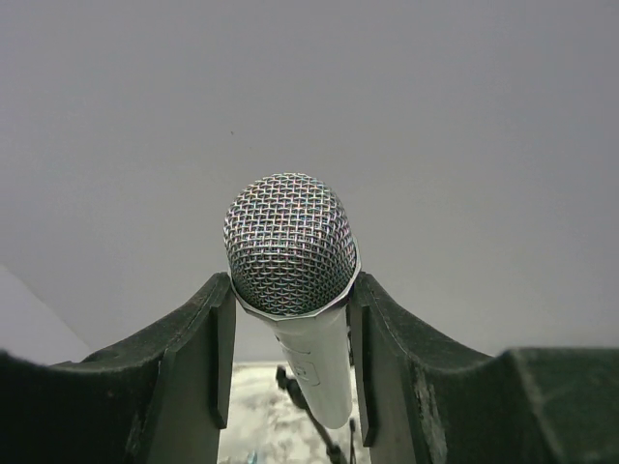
**Question:** How far does the camera sit from the point at 516,101?
**Answer:** 420 millimeters

**Question:** I'd like the distance from the camera to the point at 40,263.
**Answer:** 724 millimeters

**Question:** How far from the camera would you say the point at 548,302 is?
**Answer:** 594 millimeters

**Question:** How much distance separates the camera from the point at 84,238?
**Answer:** 662 millimeters

